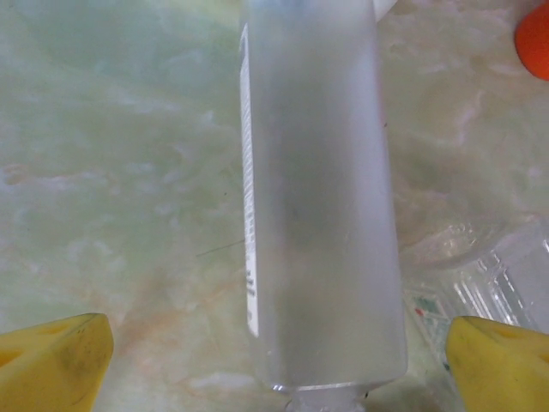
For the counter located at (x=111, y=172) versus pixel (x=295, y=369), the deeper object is the counter located at (x=111, y=172).
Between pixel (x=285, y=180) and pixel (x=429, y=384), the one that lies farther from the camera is pixel (x=429, y=384).
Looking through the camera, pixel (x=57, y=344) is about 0.07 m away.
